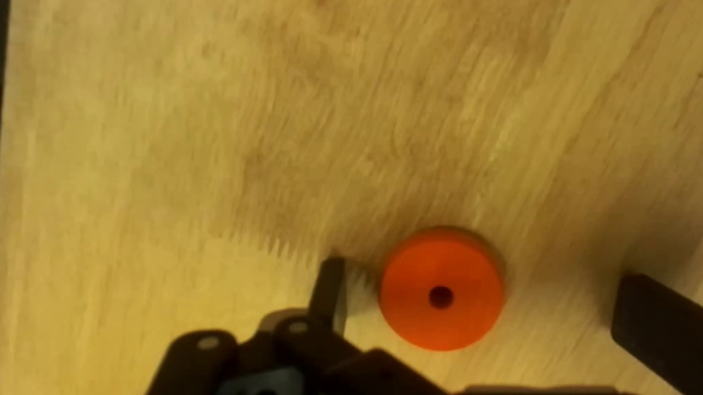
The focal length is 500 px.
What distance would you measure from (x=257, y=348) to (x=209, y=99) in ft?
0.240

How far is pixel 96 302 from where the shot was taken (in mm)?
174

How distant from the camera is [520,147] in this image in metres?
0.136

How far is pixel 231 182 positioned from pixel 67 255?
64 millimetres

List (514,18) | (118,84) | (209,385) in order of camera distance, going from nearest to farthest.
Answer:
(209,385), (514,18), (118,84)

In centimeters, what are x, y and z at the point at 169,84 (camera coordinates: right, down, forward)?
(-5.2, -3.2, 14.9)

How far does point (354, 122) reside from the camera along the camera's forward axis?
14.3 cm

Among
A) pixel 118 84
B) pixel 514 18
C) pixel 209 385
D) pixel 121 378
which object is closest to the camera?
pixel 209 385

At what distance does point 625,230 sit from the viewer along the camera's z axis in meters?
0.137

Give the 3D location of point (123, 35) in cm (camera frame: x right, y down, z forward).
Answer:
(-6.3, -4.5, 14.7)

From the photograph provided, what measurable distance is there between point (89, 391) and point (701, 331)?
19.4cm

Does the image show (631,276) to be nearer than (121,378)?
Yes

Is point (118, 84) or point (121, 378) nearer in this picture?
point (118, 84)

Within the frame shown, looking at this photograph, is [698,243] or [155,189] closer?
[698,243]

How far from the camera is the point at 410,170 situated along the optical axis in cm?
14.3

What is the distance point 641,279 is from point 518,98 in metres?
0.062

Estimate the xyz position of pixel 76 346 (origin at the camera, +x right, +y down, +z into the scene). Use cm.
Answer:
(-9.5, 5.2, 18.0)

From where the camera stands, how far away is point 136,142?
0.155 meters

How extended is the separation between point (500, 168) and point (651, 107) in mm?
41

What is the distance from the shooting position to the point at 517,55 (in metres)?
0.130

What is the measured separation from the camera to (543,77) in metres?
0.131

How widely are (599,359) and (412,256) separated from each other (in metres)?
0.069

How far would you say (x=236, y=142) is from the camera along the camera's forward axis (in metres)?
0.150
